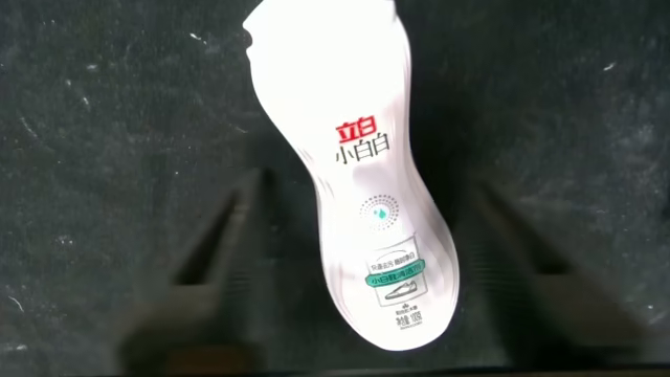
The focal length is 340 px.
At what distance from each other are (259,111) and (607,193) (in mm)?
141

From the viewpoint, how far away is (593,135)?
0.125m

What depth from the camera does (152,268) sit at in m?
0.142

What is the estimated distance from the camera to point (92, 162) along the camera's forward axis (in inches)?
4.77

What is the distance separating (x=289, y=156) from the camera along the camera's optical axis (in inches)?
4.93

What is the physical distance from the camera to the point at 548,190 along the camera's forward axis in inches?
5.28

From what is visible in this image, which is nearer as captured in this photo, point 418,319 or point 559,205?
point 418,319

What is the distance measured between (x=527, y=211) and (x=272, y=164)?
0.104 meters

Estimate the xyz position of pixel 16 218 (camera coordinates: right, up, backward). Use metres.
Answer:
(-0.121, -0.012, -0.129)

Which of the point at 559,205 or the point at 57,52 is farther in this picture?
the point at 559,205

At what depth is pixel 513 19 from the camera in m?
0.107

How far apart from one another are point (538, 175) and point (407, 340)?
8.1 centimetres

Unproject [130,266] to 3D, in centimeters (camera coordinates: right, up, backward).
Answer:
(-8.3, -3.3, -14.1)

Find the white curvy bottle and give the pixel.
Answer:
(360, 199)

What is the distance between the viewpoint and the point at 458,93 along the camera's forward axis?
4.58 inches

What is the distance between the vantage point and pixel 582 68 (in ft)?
0.374

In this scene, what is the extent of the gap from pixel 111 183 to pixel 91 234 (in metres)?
0.026
